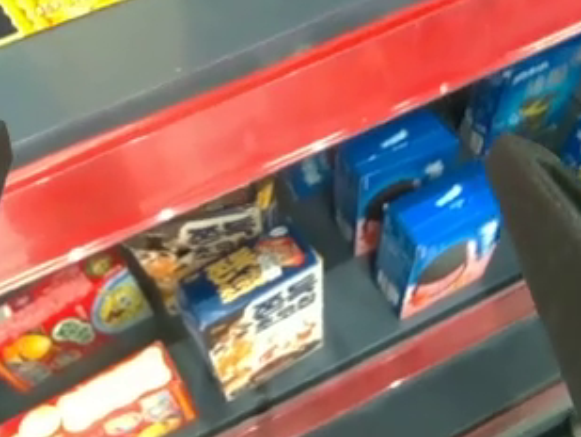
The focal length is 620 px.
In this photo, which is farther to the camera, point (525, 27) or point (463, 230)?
point (463, 230)

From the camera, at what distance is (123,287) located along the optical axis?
0.555 meters

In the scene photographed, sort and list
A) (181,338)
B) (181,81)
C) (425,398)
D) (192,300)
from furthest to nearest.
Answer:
(425,398)
(181,338)
(192,300)
(181,81)

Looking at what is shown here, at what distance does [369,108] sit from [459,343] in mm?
445

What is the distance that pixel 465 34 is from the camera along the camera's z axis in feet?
0.873

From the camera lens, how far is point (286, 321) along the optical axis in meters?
0.521

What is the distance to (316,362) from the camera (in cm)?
59.9

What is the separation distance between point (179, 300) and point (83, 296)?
0.114 meters

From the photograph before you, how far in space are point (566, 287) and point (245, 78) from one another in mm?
157

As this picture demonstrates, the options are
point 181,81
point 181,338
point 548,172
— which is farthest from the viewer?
point 181,338

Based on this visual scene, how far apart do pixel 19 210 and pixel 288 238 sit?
0.292m

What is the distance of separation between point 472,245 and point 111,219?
41.0cm

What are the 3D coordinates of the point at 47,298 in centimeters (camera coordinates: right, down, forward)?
(-21.4, 7.1, 52.5)

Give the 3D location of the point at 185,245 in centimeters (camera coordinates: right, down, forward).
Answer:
(-9.0, 2.3, 51.9)

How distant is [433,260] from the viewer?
0.551 metres

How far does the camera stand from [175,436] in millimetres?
556

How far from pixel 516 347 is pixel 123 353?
631 millimetres

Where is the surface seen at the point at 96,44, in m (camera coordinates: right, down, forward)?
(-0.079, -0.072, 0.242)

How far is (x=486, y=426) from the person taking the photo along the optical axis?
95.0 cm

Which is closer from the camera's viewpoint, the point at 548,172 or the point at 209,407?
the point at 548,172

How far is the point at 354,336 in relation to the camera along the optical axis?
2.015ft

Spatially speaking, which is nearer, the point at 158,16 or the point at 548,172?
the point at 548,172

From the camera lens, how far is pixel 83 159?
0.215 m
